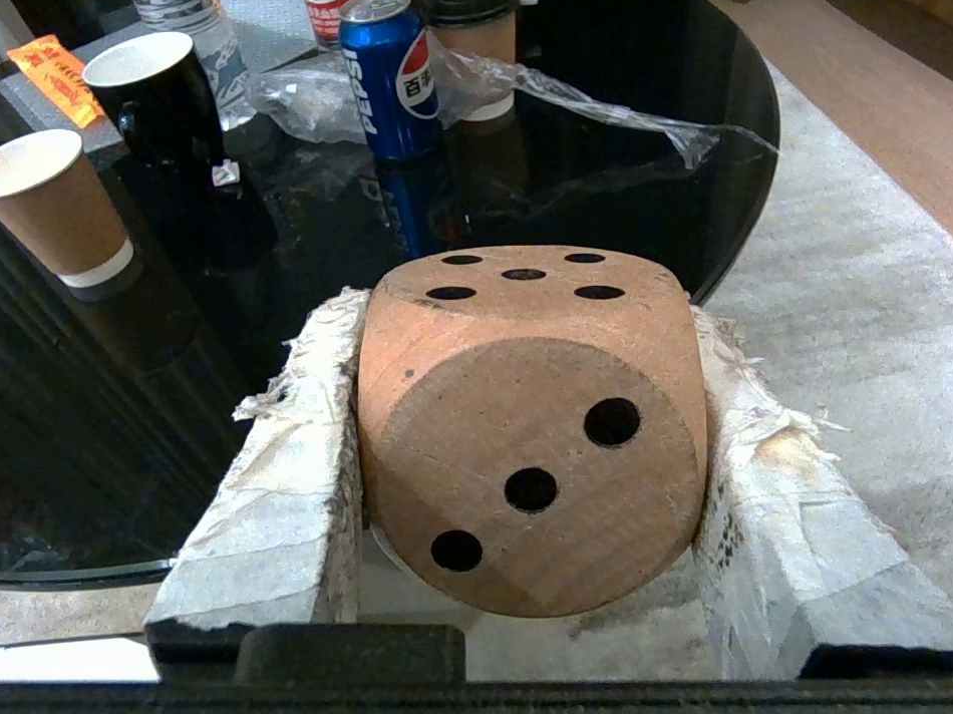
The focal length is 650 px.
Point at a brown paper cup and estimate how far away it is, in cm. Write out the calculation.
Location: (48, 207)
Opposite edges: (22, 243), (94, 167)
Size in pixels = sqrt((94 - 22)**2 + (243 - 167)**2) = 105 px
True size ~ 7.4 cm
Depth = focal length * true size / size in pixels = 650 * 7.4 / 105 = 45.8 cm
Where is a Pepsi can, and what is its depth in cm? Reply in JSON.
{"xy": [392, 81], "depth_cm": 49.5}
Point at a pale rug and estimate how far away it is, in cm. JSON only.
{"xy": [883, 393], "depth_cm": 82.6}
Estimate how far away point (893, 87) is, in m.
1.259
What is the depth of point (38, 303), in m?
0.494
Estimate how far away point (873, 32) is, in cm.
138.7
